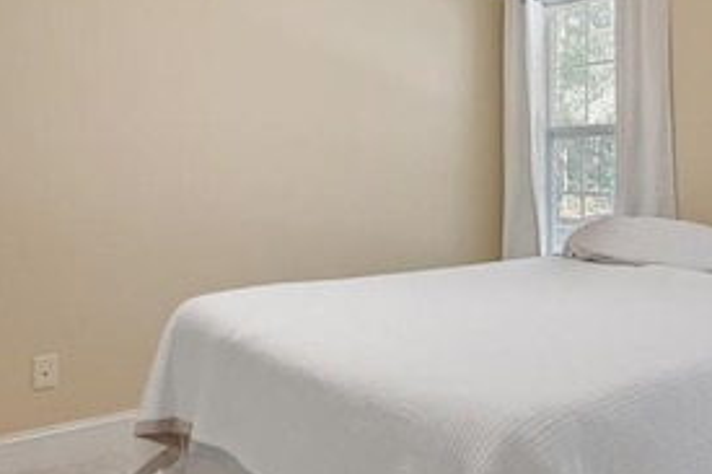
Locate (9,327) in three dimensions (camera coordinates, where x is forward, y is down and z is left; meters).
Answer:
(3.08, 0.30, 1.18)

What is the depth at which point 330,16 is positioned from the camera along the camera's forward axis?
358cm

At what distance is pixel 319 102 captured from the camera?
11.8 ft

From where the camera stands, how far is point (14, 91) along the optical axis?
3010 mm

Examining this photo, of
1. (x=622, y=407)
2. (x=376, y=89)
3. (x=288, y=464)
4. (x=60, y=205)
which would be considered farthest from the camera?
(x=376, y=89)

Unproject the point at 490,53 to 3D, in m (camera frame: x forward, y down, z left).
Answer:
(4.07, -1.02, -0.75)

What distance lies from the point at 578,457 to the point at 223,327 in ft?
3.71

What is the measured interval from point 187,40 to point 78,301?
1101mm

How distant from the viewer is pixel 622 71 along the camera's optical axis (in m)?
3.36

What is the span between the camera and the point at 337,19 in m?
3.60

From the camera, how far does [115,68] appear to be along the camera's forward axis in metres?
3.17

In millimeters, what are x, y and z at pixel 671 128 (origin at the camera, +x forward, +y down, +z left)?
(3168, -486, -1423)

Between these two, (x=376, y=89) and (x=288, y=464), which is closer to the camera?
(x=288, y=464)

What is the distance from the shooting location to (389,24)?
375cm

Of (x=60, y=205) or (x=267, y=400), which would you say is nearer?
(x=267, y=400)

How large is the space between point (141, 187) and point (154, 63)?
499mm

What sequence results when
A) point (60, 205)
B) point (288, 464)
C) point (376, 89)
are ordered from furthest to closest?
point (376, 89)
point (60, 205)
point (288, 464)

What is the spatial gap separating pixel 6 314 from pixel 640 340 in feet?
7.65

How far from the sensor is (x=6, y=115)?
9.86 ft

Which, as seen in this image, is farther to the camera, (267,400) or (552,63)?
(552,63)

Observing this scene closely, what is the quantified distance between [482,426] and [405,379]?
0.27m

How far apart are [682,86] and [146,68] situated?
2.26 metres

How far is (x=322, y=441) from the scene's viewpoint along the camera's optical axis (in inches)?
62.6
